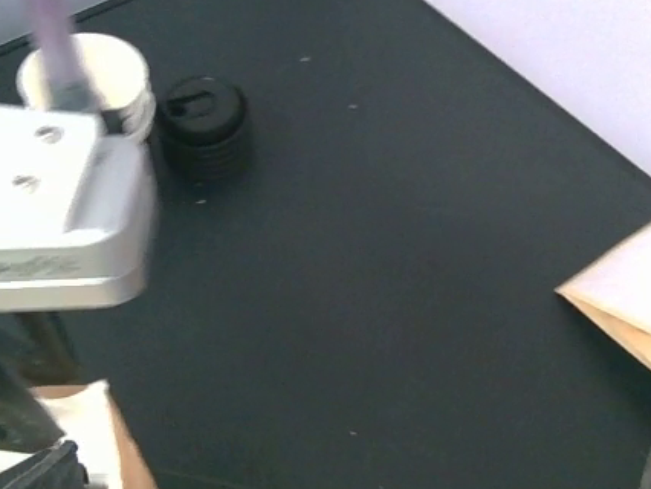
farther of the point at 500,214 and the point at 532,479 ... The point at 500,214.
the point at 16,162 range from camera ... 143 mm.
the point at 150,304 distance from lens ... 517 mm.
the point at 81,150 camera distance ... 146 mm.
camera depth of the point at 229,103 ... 557 mm.
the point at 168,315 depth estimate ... 514 mm.
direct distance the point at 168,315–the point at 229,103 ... 200 mm.
